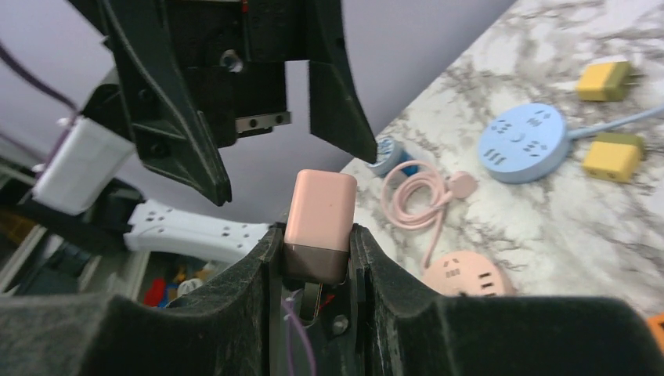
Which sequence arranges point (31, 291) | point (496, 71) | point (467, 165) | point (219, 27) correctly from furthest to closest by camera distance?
point (31, 291)
point (496, 71)
point (467, 165)
point (219, 27)

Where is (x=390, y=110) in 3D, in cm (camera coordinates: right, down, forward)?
(12.3, -17.7, 74.8)

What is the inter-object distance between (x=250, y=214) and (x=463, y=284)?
57.5cm

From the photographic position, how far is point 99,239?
0.441 metres

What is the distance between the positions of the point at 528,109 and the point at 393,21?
32.4 centimetres

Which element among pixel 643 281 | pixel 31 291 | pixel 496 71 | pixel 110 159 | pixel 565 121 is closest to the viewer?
pixel 643 281

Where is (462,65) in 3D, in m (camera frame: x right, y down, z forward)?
(0.243, -0.238, 0.642)

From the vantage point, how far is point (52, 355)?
0.100 feet

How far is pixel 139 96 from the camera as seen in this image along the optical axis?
178 mm

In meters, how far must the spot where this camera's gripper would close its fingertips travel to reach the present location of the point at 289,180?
0.668

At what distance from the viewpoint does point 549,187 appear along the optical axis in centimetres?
40.7

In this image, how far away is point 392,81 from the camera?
711 mm

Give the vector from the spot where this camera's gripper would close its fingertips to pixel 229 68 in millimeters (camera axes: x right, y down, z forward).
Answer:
(-59, -95, 65)

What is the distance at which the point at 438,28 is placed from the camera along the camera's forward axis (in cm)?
66.8

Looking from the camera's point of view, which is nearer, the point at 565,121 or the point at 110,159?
the point at 110,159

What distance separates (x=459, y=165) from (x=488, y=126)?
0.073 m

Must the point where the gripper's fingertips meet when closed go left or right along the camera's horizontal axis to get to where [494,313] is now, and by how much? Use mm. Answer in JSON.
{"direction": "right", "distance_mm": 23}

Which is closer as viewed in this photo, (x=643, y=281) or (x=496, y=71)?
(x=643, y=281)

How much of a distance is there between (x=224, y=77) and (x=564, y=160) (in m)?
0.405

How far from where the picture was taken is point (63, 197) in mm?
390

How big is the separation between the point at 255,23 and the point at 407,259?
0.397 m

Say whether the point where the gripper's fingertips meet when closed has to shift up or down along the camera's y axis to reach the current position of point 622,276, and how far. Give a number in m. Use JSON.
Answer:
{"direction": "down", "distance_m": 0.063}

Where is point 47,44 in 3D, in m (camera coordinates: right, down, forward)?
(-0.477, -0.243, 0.557)

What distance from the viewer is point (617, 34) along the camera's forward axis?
44.4 cm

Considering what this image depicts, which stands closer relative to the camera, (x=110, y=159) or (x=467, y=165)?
(x=110, y=159)

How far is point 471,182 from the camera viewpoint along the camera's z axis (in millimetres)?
474
